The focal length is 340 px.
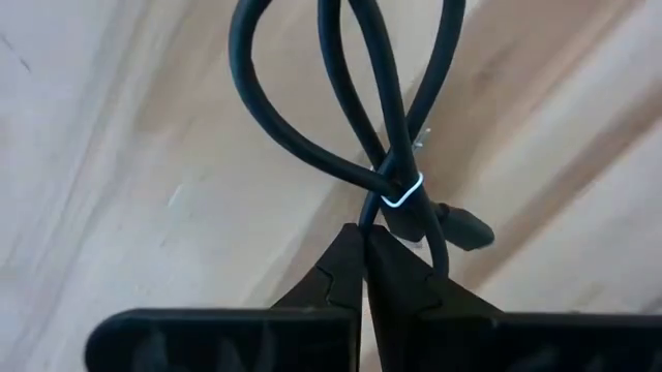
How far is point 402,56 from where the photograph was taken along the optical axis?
10.9 centimetres

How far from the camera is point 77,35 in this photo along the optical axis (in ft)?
0.322

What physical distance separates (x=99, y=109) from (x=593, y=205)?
191 mm

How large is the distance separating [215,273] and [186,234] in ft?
0.070

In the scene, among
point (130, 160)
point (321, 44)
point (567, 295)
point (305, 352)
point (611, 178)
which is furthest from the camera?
point (567, 295)

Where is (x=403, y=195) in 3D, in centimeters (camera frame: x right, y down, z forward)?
(2.2, 0.2, 10.4)

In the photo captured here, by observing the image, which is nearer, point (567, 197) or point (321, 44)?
point (321, 44)

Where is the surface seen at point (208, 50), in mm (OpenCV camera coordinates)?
(-39, -43, 103)

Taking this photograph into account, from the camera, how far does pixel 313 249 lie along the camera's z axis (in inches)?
5.41

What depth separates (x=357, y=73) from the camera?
0.111 m

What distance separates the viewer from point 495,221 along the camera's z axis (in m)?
0.140

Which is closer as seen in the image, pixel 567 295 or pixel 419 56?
pixel 419 56

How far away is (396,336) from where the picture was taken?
0.070 metres

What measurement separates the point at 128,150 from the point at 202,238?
41mm

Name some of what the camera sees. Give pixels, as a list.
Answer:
- black USB cable (281, 129)
- white twist tie (416, 186)

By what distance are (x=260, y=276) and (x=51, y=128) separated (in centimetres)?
9.0

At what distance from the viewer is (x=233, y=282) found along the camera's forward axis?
0.141 m

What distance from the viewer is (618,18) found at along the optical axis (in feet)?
0.360
